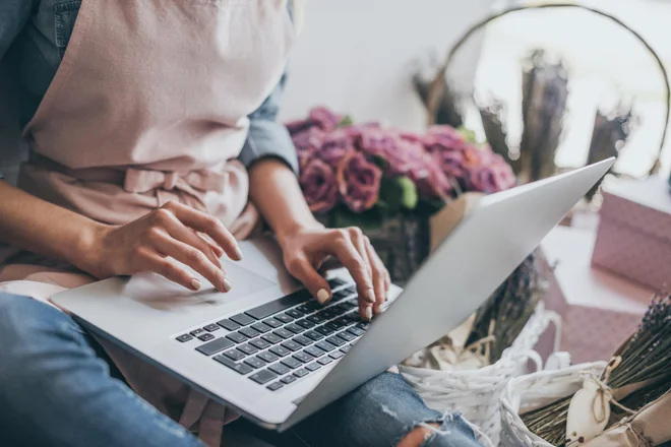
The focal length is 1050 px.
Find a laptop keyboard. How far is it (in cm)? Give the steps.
Location: (284, 335)
Opposite edges: (176, 339), (369, 323)
Size in pixels = sqrt((369 - 176)^2 + (339 - 323)^2) = 194 px
True size: about 16.1 cm
Depth = focal length * true size / size in pixels = 1050 * 16.1 / 194 = 87.1 cm
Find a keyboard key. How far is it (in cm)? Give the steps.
Location: (280, 305)
Opposite edges: (247, 314), (309, 293)
Size in pixels = sqrt((309 - 247)^2 + (314 - 293)^2) = 65 px
True size: about 5.8 cm
Depth = focal length * true size / size in pixels = 1050 * 5.8 / 65 = 93.7 cm
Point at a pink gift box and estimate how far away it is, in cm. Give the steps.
Location: (589, 299)
Opposite edges: (560, 227), (610, 355)
Size in pixels = sqrt((610 - 560)^2 + (355 - 227)^2) = 137 px
True size: about 16.2 cm
Depth = focal length * true size / size in pixels = 1050 * 16.2 / 137 = 124.2 cm
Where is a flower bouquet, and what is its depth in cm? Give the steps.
Location: (390, 179)
Opposite edges: (301, 167), (512, 185)
Size in pixels = sqrt((512 - 301)^2 + (185 - 167)^2) = 212 px
True size: about 25.7 cm
Depth = focal length * true size / size in pixels = 1050 * 25.7 / 212 = 127.3 cm
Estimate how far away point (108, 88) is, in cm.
92.6
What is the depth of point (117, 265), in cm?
89.5
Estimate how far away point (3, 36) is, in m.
0.907
